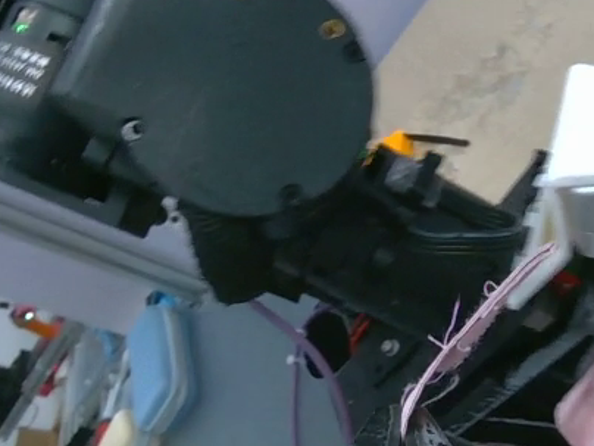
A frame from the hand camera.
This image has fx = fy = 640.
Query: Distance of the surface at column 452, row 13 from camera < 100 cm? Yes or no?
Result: yes
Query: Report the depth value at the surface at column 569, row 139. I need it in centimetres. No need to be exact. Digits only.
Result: 15
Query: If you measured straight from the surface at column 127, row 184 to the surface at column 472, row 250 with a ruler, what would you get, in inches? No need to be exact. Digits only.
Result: 5
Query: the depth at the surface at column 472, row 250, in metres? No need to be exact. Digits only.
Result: 0.20
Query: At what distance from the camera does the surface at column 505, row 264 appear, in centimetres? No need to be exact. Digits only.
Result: 20
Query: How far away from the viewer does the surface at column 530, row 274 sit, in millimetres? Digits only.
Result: 170
